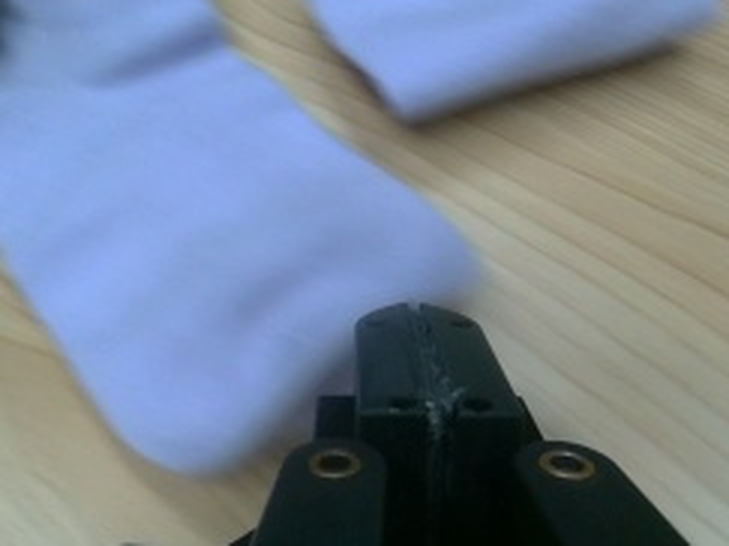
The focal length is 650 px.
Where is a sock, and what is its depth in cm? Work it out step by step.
Location: (205, 235)
Edge pixels: (31, 301), (278, 87)
Apparent span = sqrt((278 - 31)**2 + (301 - 87)**2) = 327 px
Physical span ~ 8.1 cm
Distance from the camera = focal length * physical span / apparent span = 650 * 8.1 / 327 = 16.1 cm
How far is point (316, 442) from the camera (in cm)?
7.6
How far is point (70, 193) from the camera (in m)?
0.160
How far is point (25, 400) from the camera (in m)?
0.139
